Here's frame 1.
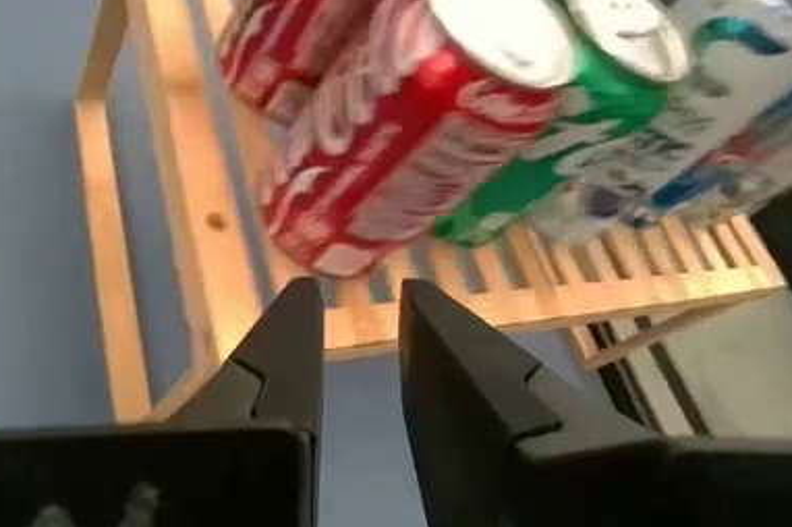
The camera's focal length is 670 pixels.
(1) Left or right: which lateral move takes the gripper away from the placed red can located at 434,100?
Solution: left
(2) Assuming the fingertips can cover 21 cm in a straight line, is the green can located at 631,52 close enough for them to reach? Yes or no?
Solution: Yes.
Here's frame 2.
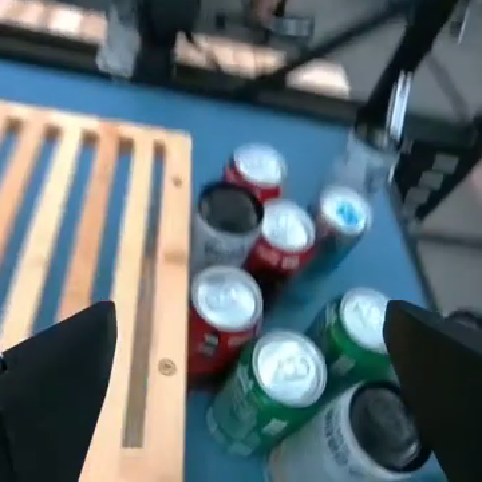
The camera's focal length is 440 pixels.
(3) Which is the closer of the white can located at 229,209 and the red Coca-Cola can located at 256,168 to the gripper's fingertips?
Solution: white can
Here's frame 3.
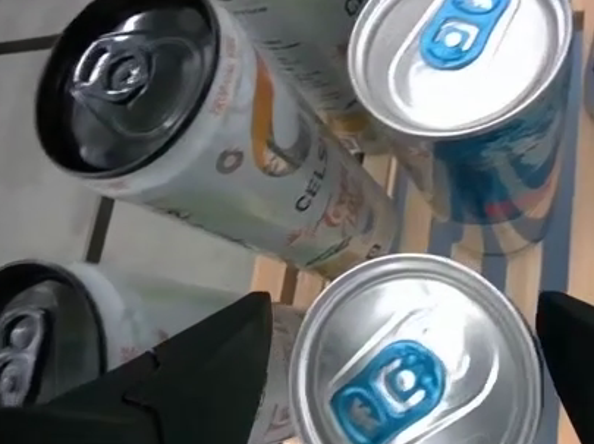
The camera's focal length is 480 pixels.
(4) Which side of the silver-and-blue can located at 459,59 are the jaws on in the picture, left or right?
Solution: left
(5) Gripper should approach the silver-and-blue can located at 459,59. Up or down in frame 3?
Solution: up
